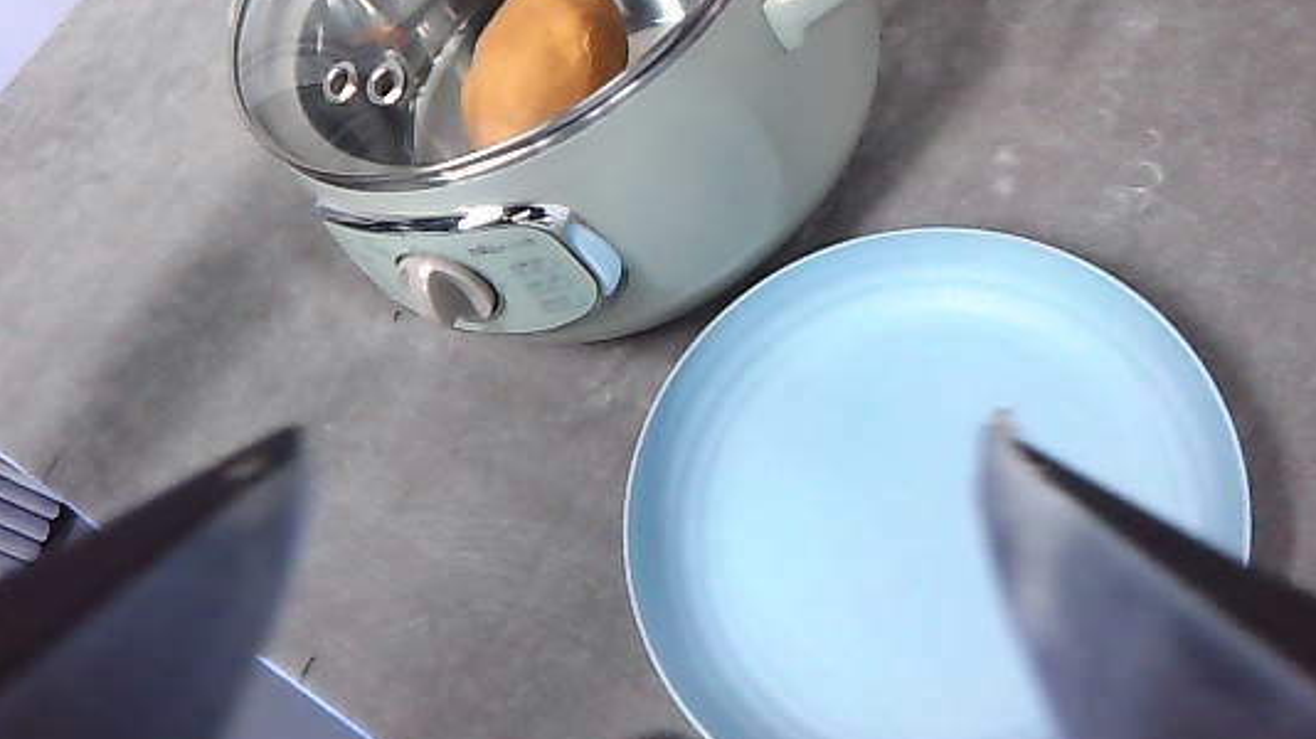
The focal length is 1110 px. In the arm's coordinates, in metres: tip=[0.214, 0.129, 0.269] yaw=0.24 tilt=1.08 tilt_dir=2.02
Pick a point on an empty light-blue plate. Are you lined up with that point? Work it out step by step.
Empty light-blue plate: pixel (937, 516)
Spot straight below the gripper: below the image
Error right in the image ~ 0.011 m
Error up in the image ~ 0.098 m
Image right, in the arm's axes = (cos(yaw), sin(yaw)) = (cos(0.24), sin(0.24)) = (0.971, 0.238)
Image up, in the arm's axes = (-sin(yaw), cos(yaw)) = (-0.238, 0.971)
Move = error right * image right + error up * image up = 0.011 * (0.971, 0.238) + 0.098 * (-0.238, 0.971) = (-0.013, 0.098) m
Goal = tip + move = (0.214, 0.129) + (-0.013, 0.098) = (0.201, 0.227) m
Distance to move = sqrt((-0.013)**2 + 0.098**2) = 0.099 m
Lined up (within 0.02 m)? 0.099 >= 0.02, so no
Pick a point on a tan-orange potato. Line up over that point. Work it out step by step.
Tan-orange potato: pixel (540, 55)
Spot straight below the gripper: below the image
Error right in the image ~ -0.100 m
Error up in the image ~ 0.261 m
Image right, in the arm's axes = (cos(yaw), sin(yaw)) = (cos(0.24), sin(0.24)) = (0.971, 0.238)
Image up, in the arm's axes = (-sin(yaw), cos(yaw)) = (-0.238, 0.971)
Move = error right * image right + error up * image up = -0.100 * (0.971, 0.238) + 0.261 * (-0.238, 0.971) = (-0.159, 0.230) m
Goal = tip + move = (0.214, 0.129) + (-0.159, 0.230) = (0.055, 0.359) m
Distance to move = sqrt((-0.159)**2 + 0.230**2) = 0.280 m
Lined up to begin with (within 0.02 m)? 0.280 >= 0.02, so no
